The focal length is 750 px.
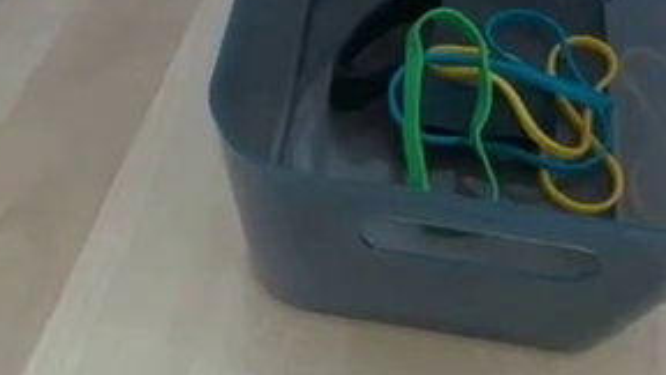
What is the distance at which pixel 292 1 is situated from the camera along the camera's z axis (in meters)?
0.29

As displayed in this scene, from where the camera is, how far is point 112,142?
0.27 meters

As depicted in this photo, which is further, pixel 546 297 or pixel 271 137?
pixel 271 137

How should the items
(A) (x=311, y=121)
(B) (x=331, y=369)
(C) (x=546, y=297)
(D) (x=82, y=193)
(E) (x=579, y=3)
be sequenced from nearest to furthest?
(C) (x=546, y=297) < (B) (x=331, y=369) < (D) (x=82, y=193) < (A) (x=311, y=121) < (E) (x=579, y=3)

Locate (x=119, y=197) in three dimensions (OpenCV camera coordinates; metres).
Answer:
(-0.073, 0.004, 0.253)

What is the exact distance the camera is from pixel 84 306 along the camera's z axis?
22.8cm

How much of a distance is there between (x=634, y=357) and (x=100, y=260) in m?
0.17

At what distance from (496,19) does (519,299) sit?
144 millimetres

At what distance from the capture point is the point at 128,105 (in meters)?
0.28

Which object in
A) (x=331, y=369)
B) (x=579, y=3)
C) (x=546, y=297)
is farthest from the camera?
(x=579, y=3)

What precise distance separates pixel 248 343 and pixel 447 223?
0.09m

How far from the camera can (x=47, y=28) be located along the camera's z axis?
0.971ft

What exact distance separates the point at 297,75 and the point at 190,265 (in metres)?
0.09

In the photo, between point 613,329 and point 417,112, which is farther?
point 417,112

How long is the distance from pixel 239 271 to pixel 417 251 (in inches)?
2.90

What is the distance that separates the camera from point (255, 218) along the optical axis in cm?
19.3

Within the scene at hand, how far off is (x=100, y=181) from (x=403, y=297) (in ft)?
0.38

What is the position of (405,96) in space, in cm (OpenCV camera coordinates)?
(2.4, -3.0, 26.3)

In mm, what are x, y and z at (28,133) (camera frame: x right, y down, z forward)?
(-109, -19, 266)

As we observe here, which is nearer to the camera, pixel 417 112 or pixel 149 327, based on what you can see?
pixel 149 327

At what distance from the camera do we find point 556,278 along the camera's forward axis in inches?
7.55

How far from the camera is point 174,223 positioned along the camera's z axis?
0.817 feet

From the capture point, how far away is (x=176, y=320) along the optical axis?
229mm
